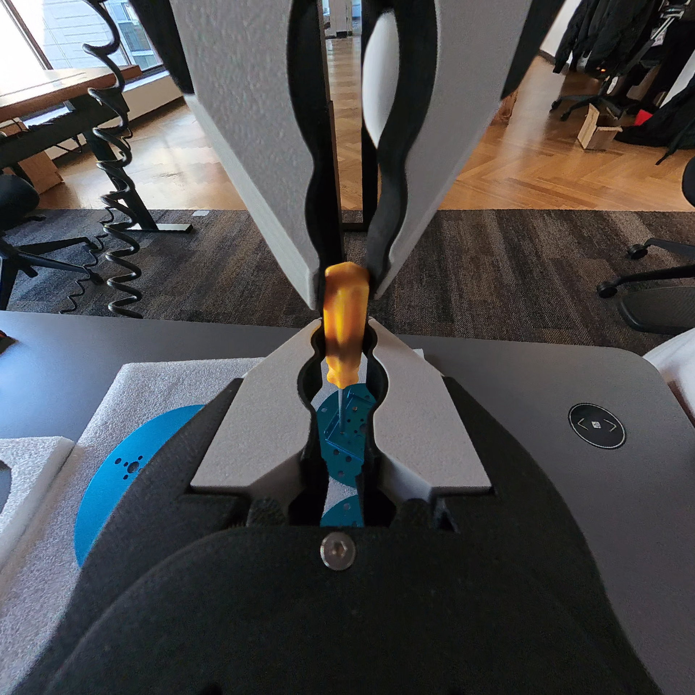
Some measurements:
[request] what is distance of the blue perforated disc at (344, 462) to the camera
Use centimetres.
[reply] 20.2
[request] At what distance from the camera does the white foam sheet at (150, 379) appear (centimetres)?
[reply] 26.1
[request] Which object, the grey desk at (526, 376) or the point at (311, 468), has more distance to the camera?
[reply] grey desk at (526, 376)
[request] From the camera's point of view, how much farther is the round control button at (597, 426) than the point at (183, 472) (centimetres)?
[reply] 14.3
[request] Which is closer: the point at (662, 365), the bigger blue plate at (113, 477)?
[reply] bigger blue plate at (113, 477)
